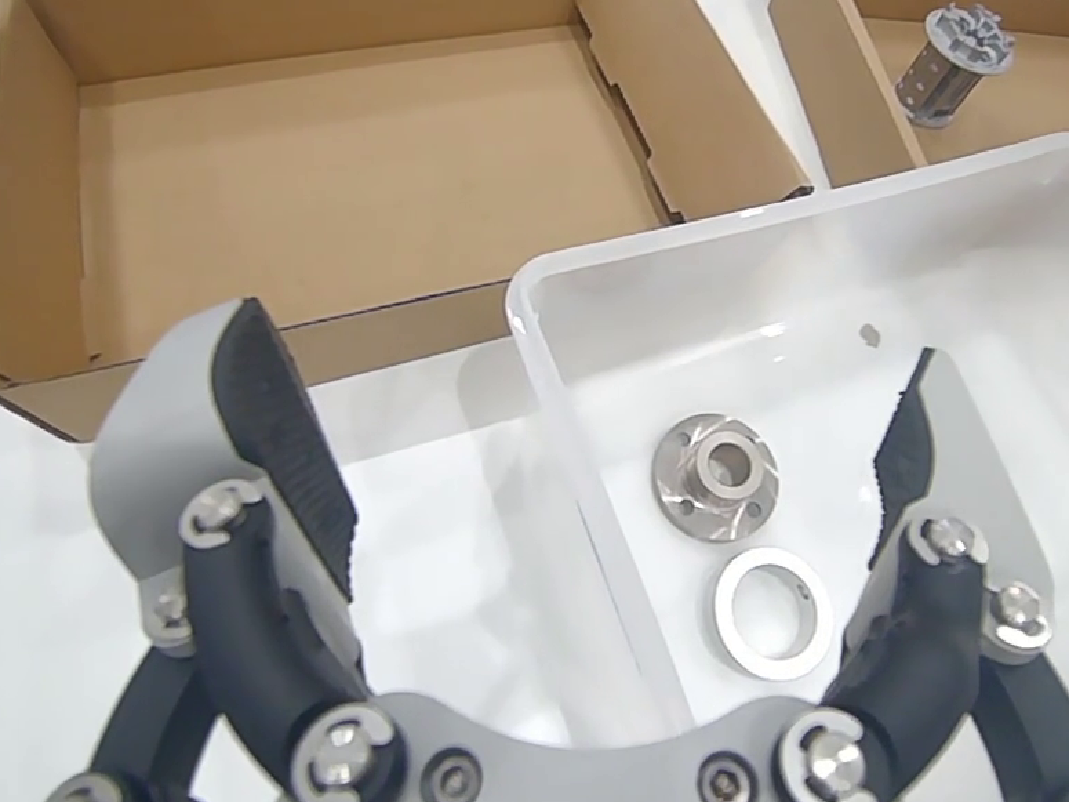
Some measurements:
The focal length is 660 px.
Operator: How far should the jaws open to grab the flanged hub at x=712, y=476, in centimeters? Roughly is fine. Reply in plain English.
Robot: I'd put it at 6 centimetres.
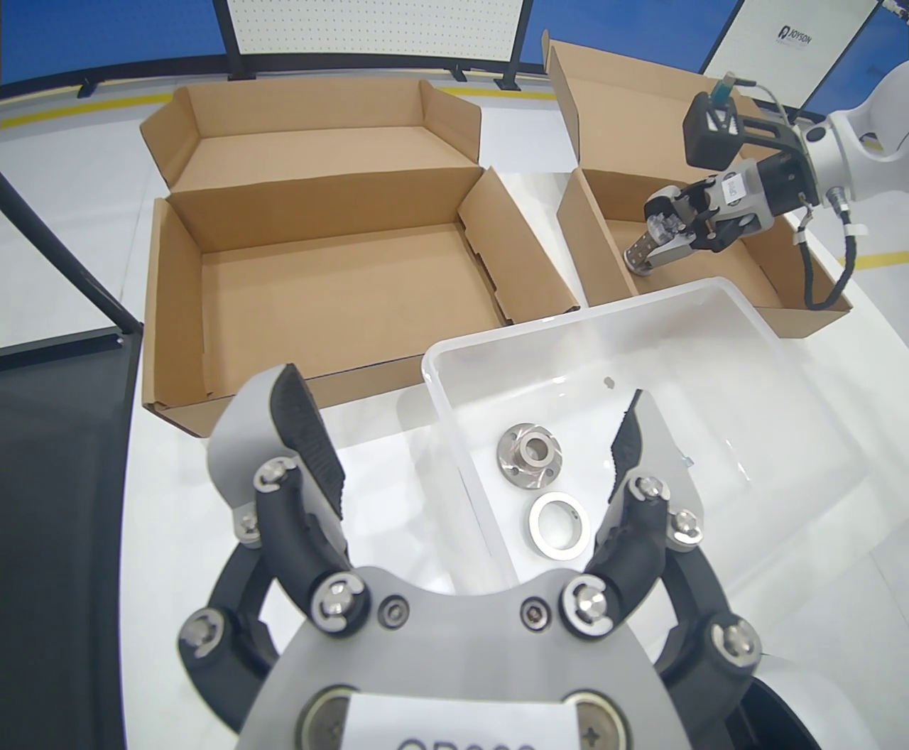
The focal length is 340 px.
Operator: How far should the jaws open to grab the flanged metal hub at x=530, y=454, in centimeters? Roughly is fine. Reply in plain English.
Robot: I'd put it at 5 centimetres.
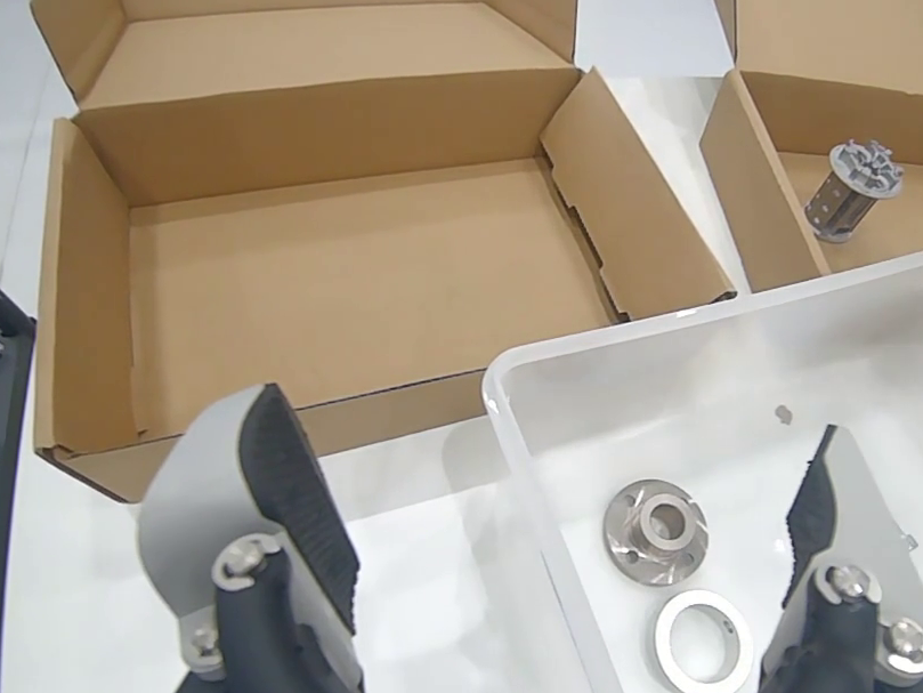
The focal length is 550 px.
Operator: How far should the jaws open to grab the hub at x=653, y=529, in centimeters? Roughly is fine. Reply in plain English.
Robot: I'd put it at 6 centimetres.
